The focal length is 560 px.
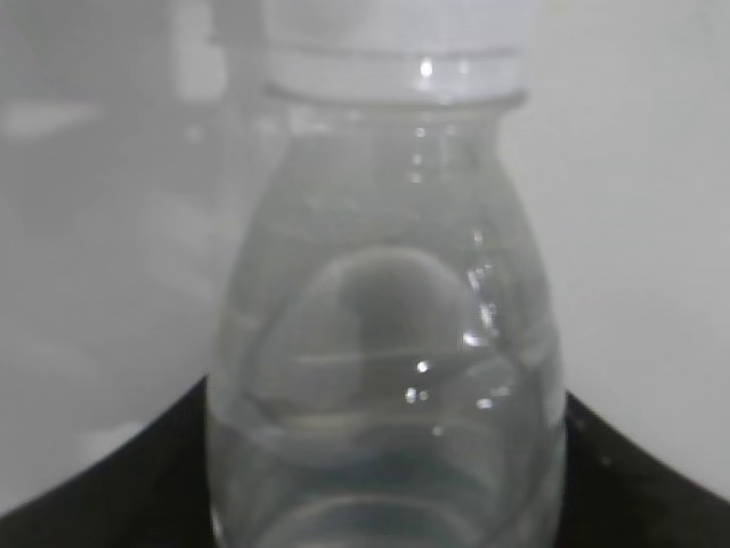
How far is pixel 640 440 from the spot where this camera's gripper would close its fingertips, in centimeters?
6.6

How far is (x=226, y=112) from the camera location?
0.338 ft

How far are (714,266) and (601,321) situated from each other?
0.024m

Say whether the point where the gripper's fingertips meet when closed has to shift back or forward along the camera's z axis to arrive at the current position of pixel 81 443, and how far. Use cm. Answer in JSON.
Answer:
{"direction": "forward", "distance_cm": 1.9}

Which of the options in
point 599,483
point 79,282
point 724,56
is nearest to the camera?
point 599,483

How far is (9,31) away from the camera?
97 millimetres

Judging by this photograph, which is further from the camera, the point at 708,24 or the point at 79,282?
the point at 79,282

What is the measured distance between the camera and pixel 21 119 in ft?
0.341

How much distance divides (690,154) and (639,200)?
0.012 m

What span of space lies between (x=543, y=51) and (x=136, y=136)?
75mm

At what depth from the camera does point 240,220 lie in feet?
0.369

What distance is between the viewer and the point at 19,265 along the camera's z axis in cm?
11.7

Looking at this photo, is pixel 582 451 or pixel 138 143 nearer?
pixel 582 451

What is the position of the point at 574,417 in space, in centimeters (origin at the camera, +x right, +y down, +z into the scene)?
(3.4, 2.7, 9.3)

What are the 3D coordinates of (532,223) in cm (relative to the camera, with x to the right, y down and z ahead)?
(3.3, -0.6, 11.2)

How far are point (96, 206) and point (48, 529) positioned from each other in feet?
0.213

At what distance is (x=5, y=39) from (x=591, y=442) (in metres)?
0.118

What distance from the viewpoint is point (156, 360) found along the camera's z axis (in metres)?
0.127

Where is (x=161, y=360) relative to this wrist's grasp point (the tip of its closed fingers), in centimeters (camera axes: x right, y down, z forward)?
(-4.9, -1.1, 0.7)

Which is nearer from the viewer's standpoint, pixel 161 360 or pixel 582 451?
pixel 582 451

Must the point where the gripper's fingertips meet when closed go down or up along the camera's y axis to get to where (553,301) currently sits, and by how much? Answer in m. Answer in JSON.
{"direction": "up", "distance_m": 0.025}

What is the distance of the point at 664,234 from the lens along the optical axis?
0.369 feet

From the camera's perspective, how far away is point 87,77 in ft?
0.330

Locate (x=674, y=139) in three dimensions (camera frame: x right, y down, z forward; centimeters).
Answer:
(5.7, -2.1, 10.4)

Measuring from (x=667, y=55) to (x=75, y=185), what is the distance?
11.1cm

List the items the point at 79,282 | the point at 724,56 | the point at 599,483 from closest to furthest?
the point at 599,483 < the point at 724,56 < the point at 79,282

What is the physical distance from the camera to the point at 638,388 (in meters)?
0.129
